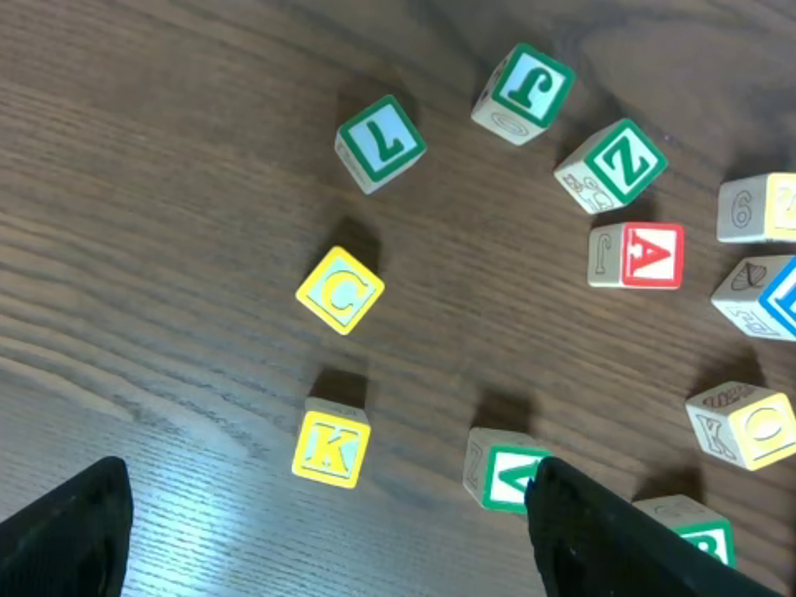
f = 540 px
Q1. Give the lateral move that would center the gripper on the yellow cube @ (342, 289). Report lengths in centimeters.
A1. Right: 0.8cm

Q2. left or right for the block @ (776, 297)
A2. Right

Q3. The yellow cube @ (342, 289) — how far ahead of the fingertips along the approach axis? Report lengths in centimeters.
A3. 14.8cm

